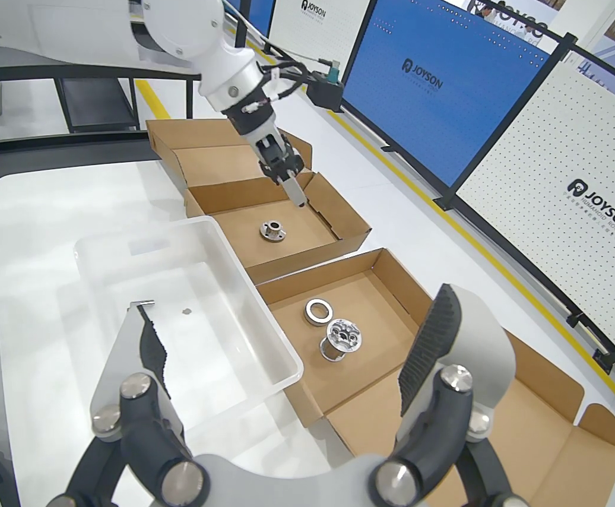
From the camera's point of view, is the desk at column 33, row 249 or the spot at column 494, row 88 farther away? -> The spot at column 494, row 88 is further away.
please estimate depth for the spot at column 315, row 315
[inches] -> Estimated at 19.3 in.
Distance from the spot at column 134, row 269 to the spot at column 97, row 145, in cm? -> Somewhere around 137.9 cm.
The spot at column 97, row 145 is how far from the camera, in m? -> Maybe 1.428 m.
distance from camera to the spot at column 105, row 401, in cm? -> Its depth is about 7.5 cm.
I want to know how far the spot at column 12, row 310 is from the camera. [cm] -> 36.0 cm, roughly.
